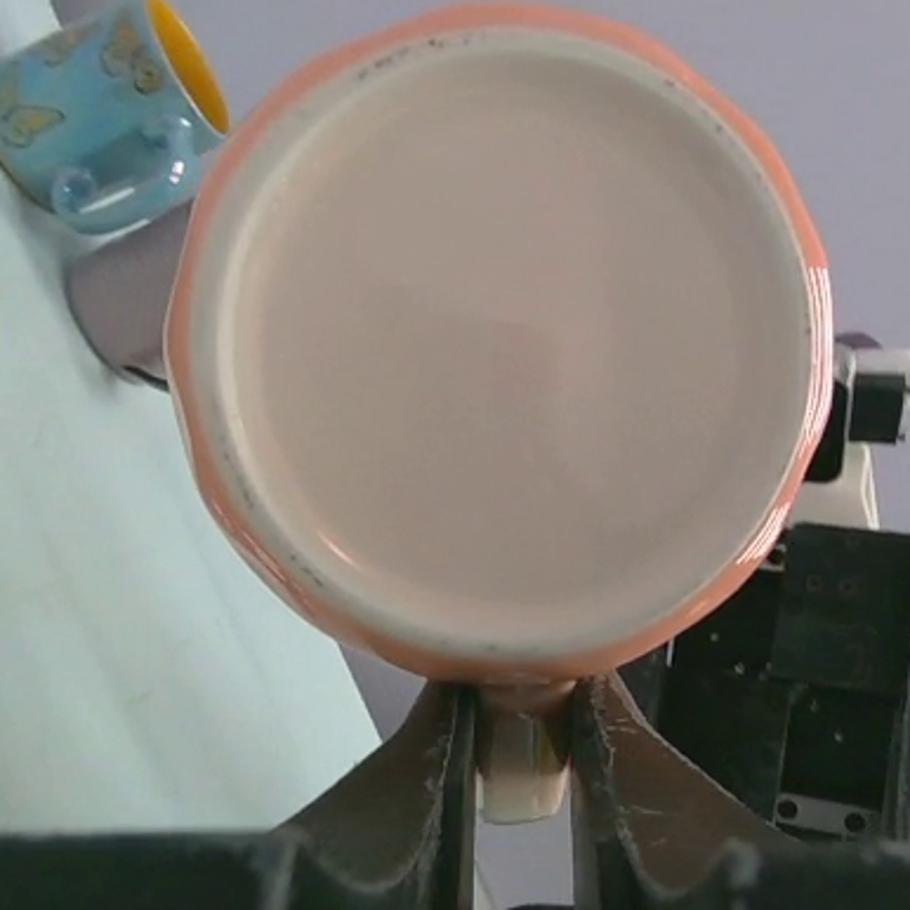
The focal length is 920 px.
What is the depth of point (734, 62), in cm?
69.4
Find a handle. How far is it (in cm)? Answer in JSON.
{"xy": [76, 196], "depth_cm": 51.6}
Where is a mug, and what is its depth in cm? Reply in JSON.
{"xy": [102, 114], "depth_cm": 49.7}
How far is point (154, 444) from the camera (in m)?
0.558
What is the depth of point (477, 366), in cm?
10.6
